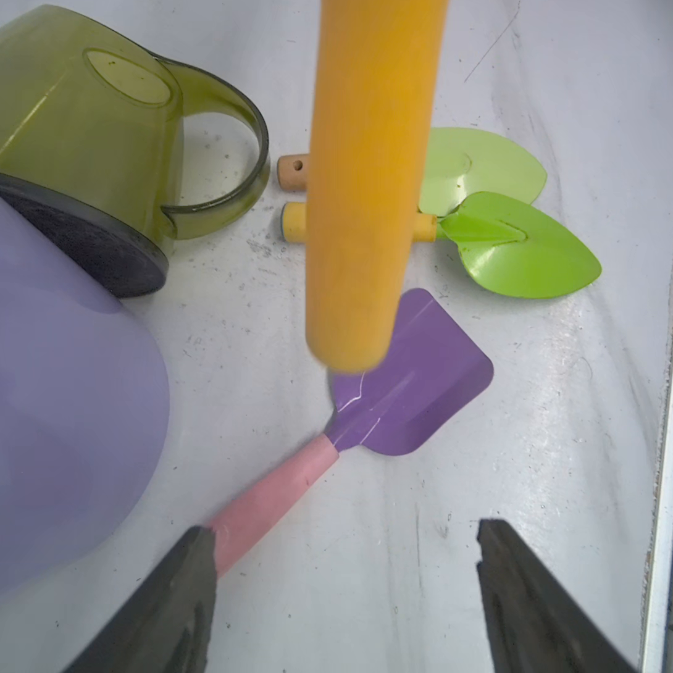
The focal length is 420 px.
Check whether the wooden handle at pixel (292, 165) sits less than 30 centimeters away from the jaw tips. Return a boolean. True
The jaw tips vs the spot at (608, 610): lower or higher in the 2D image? Higher
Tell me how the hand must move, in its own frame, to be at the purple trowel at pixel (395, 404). Right by 1.6 inches, then down by 2.9 inches, then forward by 5.2 inches
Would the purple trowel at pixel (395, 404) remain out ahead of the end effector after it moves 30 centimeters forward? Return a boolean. False
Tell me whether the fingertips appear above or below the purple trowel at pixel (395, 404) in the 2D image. Below
